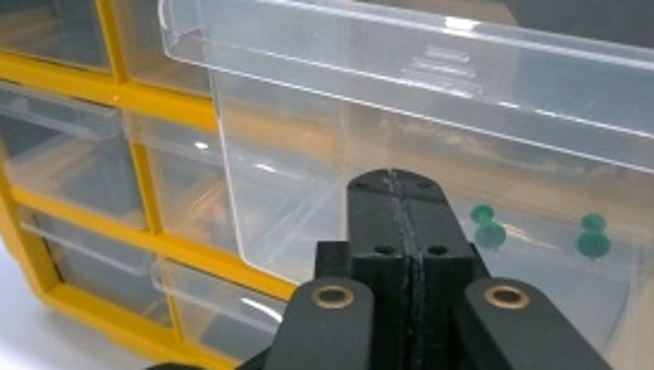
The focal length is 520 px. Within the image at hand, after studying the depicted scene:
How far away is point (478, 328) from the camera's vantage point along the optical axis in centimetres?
6.9

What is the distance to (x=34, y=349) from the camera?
1.272ft

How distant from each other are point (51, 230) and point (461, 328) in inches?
13.25

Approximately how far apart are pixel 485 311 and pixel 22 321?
17.16 inches

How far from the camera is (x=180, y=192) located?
0.926 feet

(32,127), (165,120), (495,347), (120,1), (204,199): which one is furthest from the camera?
(32,127)

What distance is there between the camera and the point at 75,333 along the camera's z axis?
1.310 ft

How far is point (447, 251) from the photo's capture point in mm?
84

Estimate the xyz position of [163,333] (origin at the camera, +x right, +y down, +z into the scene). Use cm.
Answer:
(-11.4, 10.4, 36.7)

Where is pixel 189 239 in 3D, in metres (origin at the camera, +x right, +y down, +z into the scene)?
(-0.078, 0.032, 0.301)

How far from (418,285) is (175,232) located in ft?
0.798

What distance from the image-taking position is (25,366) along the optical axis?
37.6 cm

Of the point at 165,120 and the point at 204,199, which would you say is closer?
the point at 165,120

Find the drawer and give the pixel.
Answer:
(509, 99)

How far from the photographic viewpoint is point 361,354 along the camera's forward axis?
0.062 metres

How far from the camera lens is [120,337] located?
37.6 centimetres

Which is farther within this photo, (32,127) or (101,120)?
(32,127)
